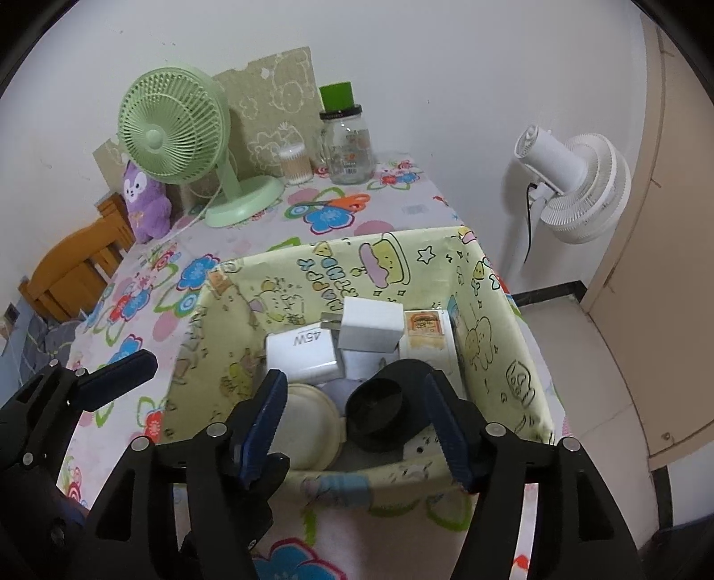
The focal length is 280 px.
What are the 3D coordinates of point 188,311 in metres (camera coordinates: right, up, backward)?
(-0.219, -0.008, -0.315)

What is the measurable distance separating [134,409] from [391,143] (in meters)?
0.664

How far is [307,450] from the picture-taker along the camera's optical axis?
0.513ft

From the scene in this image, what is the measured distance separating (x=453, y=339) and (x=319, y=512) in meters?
0.167

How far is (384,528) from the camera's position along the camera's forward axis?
0.470ft

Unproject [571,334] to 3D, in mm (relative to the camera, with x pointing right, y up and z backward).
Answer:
(962, -128, -938)

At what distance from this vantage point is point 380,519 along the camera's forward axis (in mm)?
148

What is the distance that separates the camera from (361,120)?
1.255 feet

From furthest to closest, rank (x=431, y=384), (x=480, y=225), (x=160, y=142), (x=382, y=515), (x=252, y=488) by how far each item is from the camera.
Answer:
(x=480, y=225) → (x=160, y=142) → (x=382, y=515) → (x=431, y=384) → (x=252, y=488)

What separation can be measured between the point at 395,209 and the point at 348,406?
0.991 ft

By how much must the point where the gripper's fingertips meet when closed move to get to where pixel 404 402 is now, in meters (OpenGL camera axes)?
(0.030, -0.024, -0.033)

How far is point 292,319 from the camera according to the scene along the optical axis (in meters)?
0.232

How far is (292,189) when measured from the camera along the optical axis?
0.491m

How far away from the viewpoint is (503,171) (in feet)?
1.922

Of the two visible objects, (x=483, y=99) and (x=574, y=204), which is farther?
(x=483, y=99)

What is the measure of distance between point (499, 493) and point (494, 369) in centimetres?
9.9

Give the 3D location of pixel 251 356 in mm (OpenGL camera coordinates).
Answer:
(-88, -43, -219)

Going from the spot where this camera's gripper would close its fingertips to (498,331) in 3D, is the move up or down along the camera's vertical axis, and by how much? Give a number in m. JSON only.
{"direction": "up", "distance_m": 0.023}

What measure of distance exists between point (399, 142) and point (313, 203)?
273 mm

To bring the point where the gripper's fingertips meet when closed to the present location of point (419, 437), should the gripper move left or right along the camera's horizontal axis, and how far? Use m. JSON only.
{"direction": "right", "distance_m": 0.040}

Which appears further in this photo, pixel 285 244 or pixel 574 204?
pixel 574 204

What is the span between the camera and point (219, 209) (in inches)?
18.01

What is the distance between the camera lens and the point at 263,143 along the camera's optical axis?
498 millimetres

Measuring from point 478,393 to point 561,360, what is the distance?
1.068 metres

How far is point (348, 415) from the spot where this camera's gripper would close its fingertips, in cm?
5.5

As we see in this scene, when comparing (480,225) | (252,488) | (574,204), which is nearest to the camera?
(252,488)

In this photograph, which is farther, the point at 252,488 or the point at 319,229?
the point at 319,229
